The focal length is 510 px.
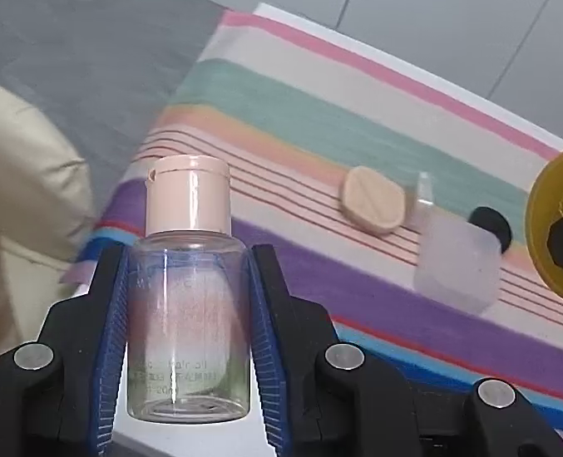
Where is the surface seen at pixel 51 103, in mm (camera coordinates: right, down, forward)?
(-502, -266, 1011)

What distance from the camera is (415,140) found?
21.96 inches

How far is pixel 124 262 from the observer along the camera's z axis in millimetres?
109

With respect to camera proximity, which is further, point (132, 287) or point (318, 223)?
point (318, 223)

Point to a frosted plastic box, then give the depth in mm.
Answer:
(456, 264), 438 mm

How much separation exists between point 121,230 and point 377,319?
219 millimetres

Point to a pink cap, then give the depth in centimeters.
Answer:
(190, 200), 11.3 centimeters

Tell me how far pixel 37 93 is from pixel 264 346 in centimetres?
110.6

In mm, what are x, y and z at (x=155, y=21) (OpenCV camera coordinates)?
(-333, -557, 1263)

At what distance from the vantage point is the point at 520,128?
0.644 metres

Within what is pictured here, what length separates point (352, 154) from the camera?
51.5cm

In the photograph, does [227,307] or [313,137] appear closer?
[227,307]

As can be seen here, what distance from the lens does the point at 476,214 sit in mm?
506

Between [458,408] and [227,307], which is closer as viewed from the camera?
[458,408]

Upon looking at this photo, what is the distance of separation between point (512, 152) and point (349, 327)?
0.357m

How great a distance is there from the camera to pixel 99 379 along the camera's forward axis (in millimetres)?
76

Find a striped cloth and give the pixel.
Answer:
(352,152)

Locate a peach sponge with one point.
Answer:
(372, 199)

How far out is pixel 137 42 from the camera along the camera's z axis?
3.927 ft

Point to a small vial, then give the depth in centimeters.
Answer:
(422, 189), 46.8 centimeters

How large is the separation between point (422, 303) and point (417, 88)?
0.997 feet

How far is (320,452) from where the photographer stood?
7.4 centimetres
